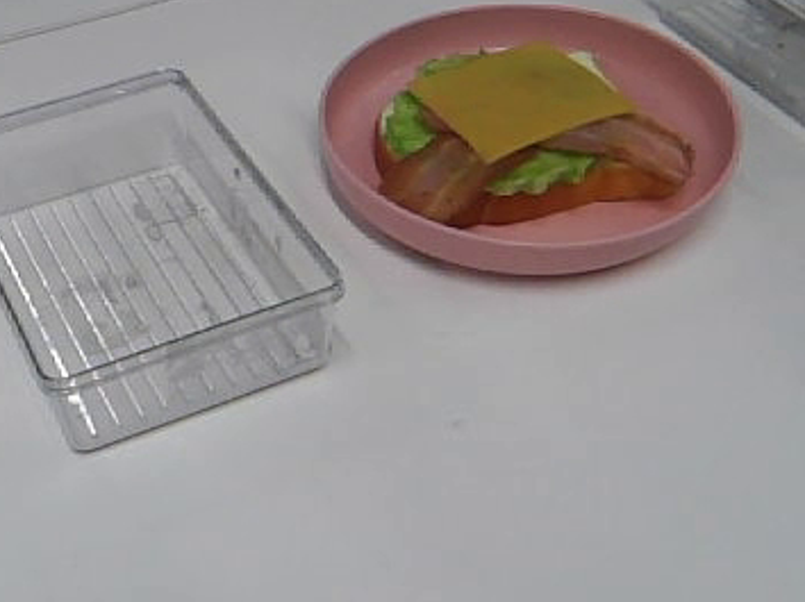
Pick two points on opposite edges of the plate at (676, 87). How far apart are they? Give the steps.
True size: about 20.2 cm
Opposite edges: (324, 139), (740, 139)
Size in the image = 740 - 324 = 416 px
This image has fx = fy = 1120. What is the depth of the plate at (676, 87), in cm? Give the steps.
Distance = focal length * true size / size in the image = 1120 * 20.2 / 416 = 54.4 cm
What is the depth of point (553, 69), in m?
0.579
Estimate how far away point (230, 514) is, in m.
0.445
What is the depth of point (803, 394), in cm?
47.5
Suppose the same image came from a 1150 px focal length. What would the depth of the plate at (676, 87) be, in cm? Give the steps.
Distance = focal length * true size / size in the image = 1150 * 20.2 / 416 = 55.8 cm
